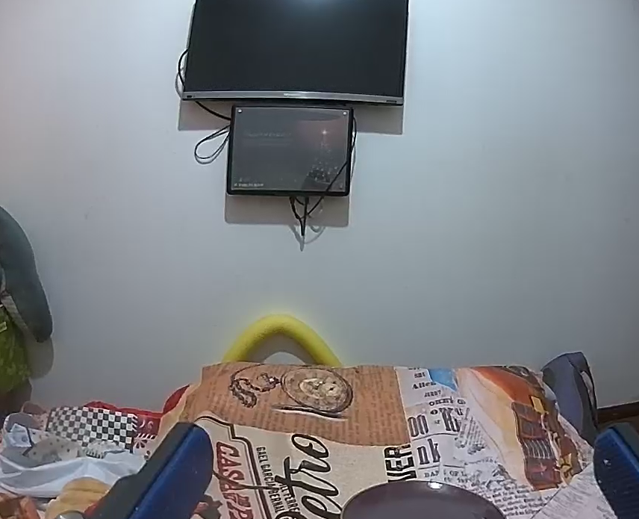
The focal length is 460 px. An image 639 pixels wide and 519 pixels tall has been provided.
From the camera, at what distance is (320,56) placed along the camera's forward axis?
1.410m

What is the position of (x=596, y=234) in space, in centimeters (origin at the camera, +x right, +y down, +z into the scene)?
(110.3, -12.1, 160.8)

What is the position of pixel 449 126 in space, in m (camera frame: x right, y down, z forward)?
(0.442, -0.476, 1.527)

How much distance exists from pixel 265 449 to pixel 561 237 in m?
1.450

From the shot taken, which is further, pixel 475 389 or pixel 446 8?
pixel 446 8

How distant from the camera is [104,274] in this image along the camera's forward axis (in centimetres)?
151.1

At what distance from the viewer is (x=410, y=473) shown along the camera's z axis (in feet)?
1.943

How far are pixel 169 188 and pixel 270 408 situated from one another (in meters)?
1.011

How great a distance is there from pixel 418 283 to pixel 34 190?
146.4cm

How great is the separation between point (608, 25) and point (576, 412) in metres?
1.629

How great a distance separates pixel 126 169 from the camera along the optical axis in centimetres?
147.9

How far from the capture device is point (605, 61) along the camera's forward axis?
1.518 metres

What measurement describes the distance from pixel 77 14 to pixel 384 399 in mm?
1700

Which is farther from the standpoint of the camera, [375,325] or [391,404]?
[375,325]

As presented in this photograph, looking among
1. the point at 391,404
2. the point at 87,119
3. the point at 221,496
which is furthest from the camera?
the point at 87,119

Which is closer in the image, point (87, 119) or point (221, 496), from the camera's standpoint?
point (221, 496)

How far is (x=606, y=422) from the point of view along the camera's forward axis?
5.637ft

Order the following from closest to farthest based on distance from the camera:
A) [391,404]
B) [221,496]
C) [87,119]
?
[221,496]
[391,404]
[87,119]

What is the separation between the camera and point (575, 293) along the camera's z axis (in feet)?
5.362

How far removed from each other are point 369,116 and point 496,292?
0.790 metres

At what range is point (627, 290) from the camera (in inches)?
64.98

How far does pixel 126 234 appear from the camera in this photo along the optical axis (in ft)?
4.932

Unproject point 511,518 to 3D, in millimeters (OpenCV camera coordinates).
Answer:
(225, 319, 461)
